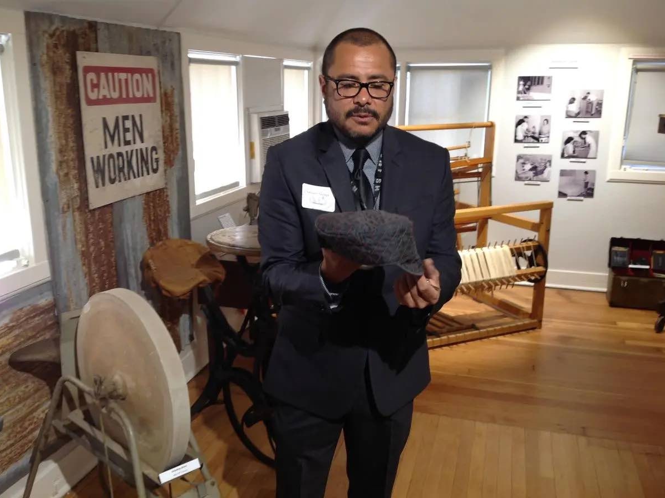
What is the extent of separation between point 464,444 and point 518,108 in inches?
109

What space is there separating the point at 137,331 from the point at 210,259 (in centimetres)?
122

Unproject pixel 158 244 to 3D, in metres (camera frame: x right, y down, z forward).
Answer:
(-0.78, -0.02, 2.65)

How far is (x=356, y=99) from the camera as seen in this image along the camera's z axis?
1178mm

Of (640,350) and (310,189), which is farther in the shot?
(640,350)

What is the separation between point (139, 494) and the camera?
4.79 feet

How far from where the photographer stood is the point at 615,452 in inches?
99.4

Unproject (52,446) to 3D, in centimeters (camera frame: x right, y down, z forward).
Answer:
(-102, 72, 216)

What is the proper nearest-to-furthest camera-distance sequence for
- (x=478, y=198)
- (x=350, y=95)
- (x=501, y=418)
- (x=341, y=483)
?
(x=350, y=95) < (x=341, y=483) < (x=501, y=418) < (x=478, y=198)

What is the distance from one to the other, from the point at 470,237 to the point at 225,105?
2.33 metres

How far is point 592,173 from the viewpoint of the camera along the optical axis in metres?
4.40

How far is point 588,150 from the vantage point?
4.38 meters

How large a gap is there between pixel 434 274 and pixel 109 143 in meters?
1.69

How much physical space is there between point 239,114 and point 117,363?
7.59 feet

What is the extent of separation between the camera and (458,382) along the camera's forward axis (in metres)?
3.14

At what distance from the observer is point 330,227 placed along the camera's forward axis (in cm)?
101

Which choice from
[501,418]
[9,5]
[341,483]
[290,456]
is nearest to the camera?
[290,456]

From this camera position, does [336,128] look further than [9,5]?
No

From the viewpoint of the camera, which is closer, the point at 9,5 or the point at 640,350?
the point at 9,5

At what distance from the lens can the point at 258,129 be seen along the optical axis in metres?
3.75

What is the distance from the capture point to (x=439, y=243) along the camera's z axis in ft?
4.33

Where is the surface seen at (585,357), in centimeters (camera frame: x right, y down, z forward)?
(147, 63, 346)

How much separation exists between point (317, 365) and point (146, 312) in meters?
0.48
